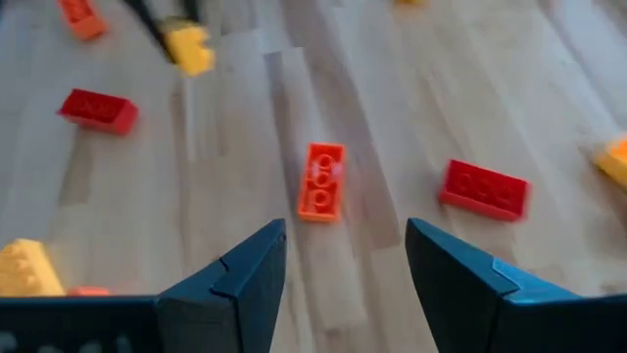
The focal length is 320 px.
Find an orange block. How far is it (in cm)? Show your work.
Position in the image: (321, 181)
Endpoints: (317, 221), (325, 144)
Size in the image = sqrt((325 - 317)^2 + (221 - 144)^2) = 77 px
Physical size ≈ 6.7 cm
Depth = focal length * physical size / size in the image = 320 * 6.7 / 77 = 27.8 cm
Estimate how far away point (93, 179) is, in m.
0.30
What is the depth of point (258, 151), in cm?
30.5
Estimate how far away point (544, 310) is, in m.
0.05
